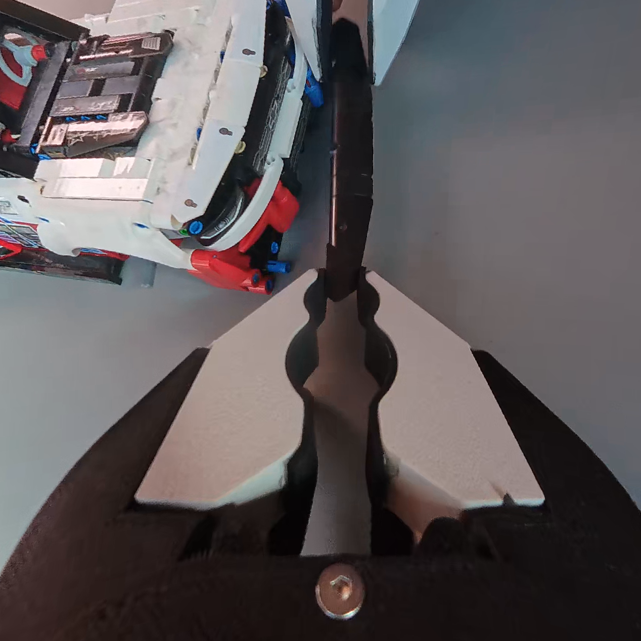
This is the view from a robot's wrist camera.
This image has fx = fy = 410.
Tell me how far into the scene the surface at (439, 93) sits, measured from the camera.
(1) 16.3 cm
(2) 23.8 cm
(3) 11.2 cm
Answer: 1
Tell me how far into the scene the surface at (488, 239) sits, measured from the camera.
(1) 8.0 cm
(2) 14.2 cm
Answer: 2
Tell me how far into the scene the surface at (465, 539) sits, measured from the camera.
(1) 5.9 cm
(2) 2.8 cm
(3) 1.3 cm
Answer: 1
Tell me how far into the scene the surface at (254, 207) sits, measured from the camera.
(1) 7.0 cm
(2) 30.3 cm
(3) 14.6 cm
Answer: 3
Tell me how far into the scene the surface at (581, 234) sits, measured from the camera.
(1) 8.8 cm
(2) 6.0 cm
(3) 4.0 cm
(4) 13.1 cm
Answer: 4
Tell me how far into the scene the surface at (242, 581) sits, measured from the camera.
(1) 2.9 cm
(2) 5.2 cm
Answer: 2
